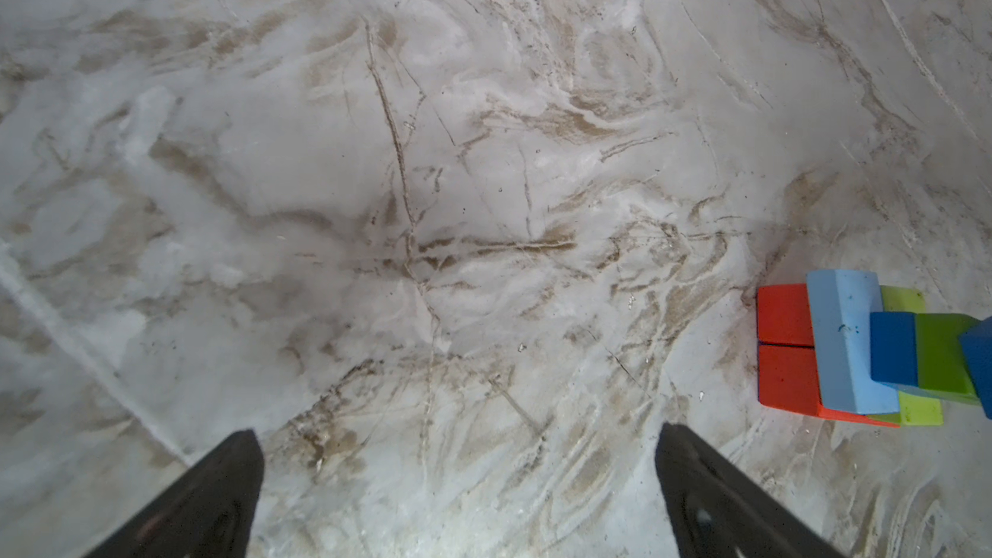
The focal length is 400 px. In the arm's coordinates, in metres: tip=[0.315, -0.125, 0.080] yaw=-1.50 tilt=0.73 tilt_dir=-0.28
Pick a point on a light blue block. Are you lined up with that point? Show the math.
Light blue block: at (843, 291)
Where the gripper would land if it went straight down: (403, 401)
Offset right in the picture ≈ 0.197 m
Offset up in the picture ≈ 0.041 m
Picture right, in the arm's axes = (cos(yaw), sin(yaw)) = (cos(-1.50), sin(-1.50)) = (0.071, -0.997)
Picture up, in the arm's axes = (-sin(yaw), cos(yaw)) = (0.997, 0.071)
Move = offset right × picture right + offset up × picture up = 0.197 × (0.071, -0.997) + 0.041 × (0.997, 0.071) = (0.055, -0.193) m
Goal = tip + move = (0.315, -0.125) + (0.055, -0.193) = (0.370, -0.318) m
Length of the move = √(0.055² + (-0.193)²) = 0.201 m
Lined up (within 0.02 m)? 0.201 ≥ 0.02, so no
